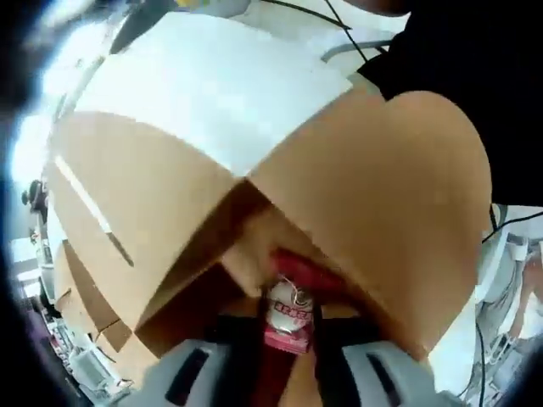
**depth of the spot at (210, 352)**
0.051m.

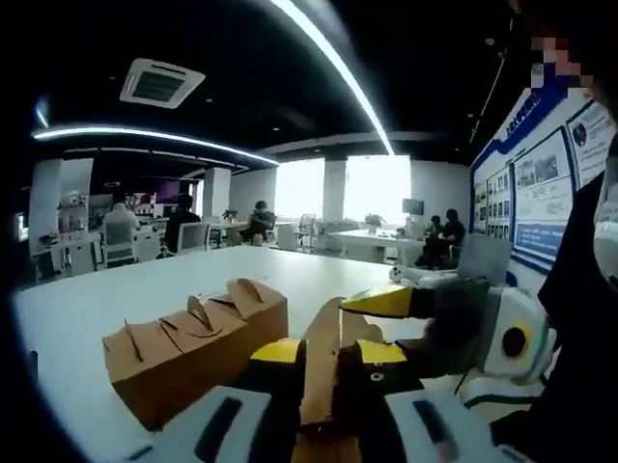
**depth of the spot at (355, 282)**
0.697m.

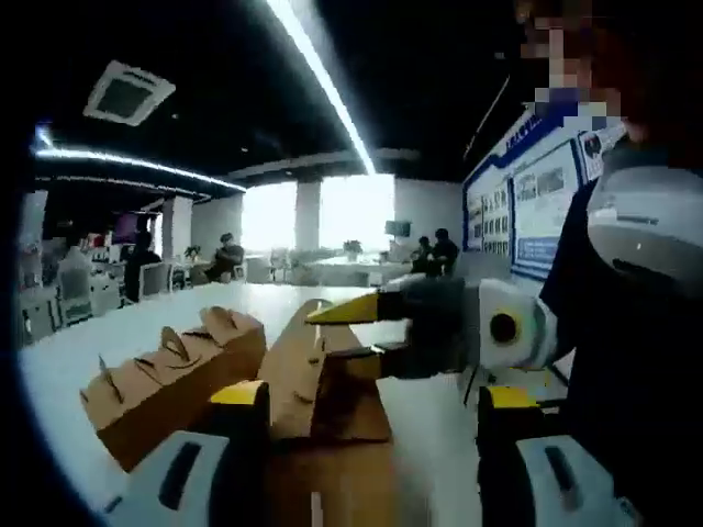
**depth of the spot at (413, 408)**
0.255m.

